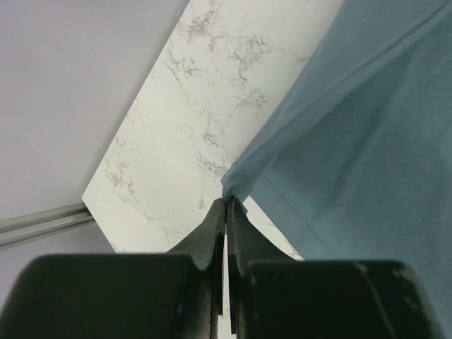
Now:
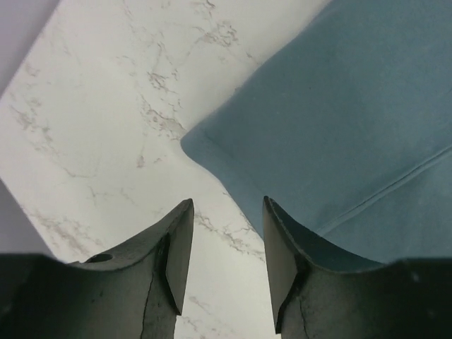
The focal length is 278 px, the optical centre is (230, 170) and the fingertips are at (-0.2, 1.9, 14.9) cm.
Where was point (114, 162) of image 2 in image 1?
[181, 205]
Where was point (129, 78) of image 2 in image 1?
[188, 139]
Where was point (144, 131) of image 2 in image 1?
[202, 179]
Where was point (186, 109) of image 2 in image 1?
[232, 158]
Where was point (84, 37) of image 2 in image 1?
[155, 113]
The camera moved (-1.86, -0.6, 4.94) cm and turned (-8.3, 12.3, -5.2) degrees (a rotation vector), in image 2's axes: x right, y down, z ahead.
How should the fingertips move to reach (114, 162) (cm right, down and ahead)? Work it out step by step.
In image 1: (181, 205)
Lens distortion: small
Corrected for the turn = (181, 205) rotated by (8.3, -12.3, 5.2) degrees = (115, 158)
Disparity in y = 158 - 162 = -4 px, too small to triangulate
Depth: about 26.4 cm
Right of the camera = (x - centre x) * depth / focal length = (114 - 230) * 26.4 / 278 = -11.0 cm
Down from the camera = (y - centre y) * depth / focal length = (162 - 170) * 26.4 / 278 = -0.8 cm
From the fingertips = (right, down, depth) - fingertips = (-11.0, -0.8, 26.4) - (-0.2, 1.9, 14.9) = (-10.8, -2.7, 11.5) cm
Is that point where the fingertips would close? no
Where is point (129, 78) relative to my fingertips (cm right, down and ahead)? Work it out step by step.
In image 1: (188, 139)
Lens distortion: small
Corrected for the turn = (188, 139) rotated by (8.3, -12.3, 5.2) degrees = (127, 87)
Disparity in y = 87 - 78 = 9 px, too small to triangulate
Depth: about 24.0 cm
Right of the camera: about -8.7 cm
Down from the camera: about -8.1 cm
From the fingertips = (right, down, depth) - fingertips = (-8.7, -8.1, 24.0) - (-0.2, 1.9, 14.9) = (-8.5, -10.0, 9.1) cm
Is that point where the fingertips would close? no
